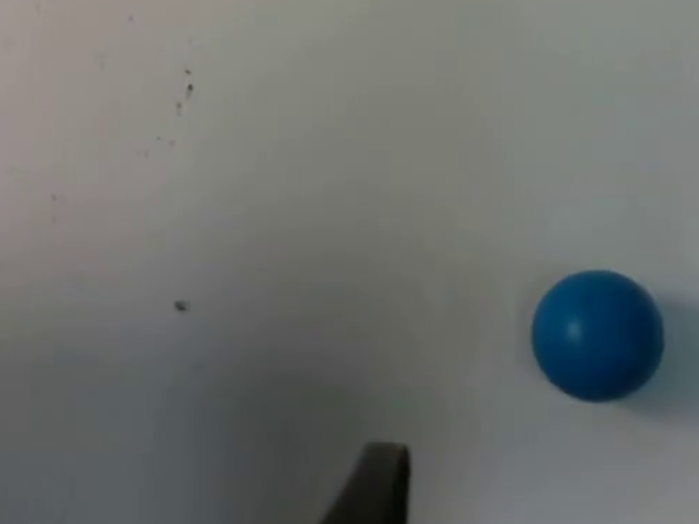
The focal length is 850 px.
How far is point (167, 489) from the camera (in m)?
0.295
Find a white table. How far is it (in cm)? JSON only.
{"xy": [338, 125], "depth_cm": 31.2}
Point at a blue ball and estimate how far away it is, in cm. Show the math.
Pixel: (600, 333)
Opposite edges: (532, 343), (662, 329)
Apparent size = sqrt((662 - 532)^2 + (343 - 329)^2) = 131 px
True size ≈ 4.0 cm
Depth = focal length * true size / apparent size = 850 * 4.0 / 131 = 26.0 cm
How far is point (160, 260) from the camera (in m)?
0.305
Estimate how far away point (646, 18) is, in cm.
31.9
